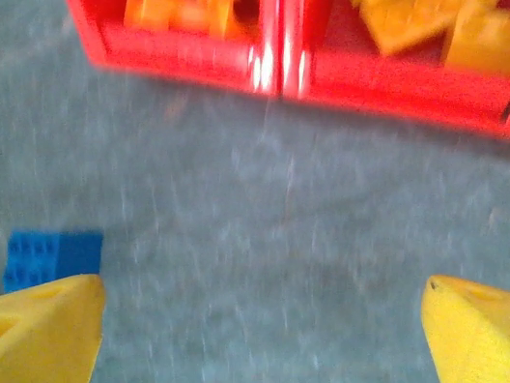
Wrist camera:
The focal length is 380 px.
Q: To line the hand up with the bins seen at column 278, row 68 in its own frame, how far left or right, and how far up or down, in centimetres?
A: right: 1cm, up: 3cm
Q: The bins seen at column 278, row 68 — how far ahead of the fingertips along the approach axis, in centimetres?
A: 12cm
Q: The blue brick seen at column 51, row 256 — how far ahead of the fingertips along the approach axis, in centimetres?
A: 9cm
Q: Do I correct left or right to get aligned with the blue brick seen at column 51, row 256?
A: left
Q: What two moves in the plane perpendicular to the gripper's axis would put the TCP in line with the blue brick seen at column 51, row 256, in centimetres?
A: left: 11cm, down: 7cm
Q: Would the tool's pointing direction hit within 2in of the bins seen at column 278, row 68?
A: yep
